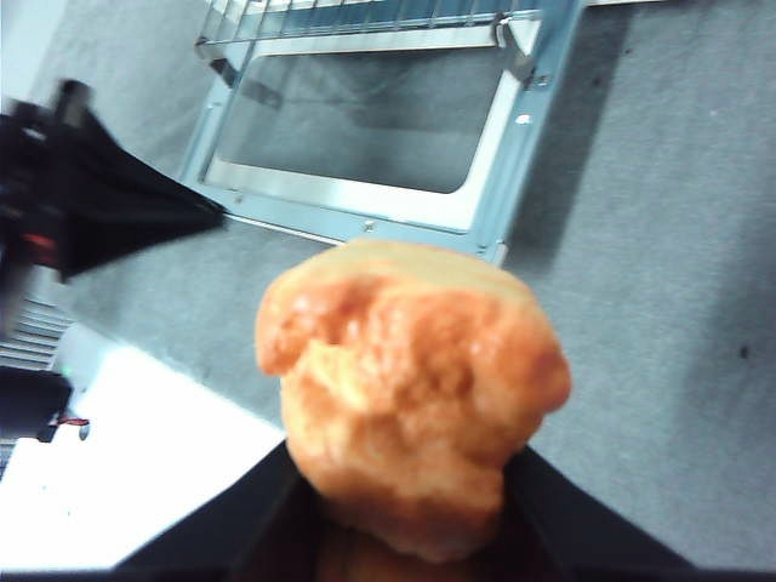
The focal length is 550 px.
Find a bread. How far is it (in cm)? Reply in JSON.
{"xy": [408, 388], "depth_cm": 7.6}
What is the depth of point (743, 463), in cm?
22.8
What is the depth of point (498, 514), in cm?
8.3
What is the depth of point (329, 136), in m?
0.415
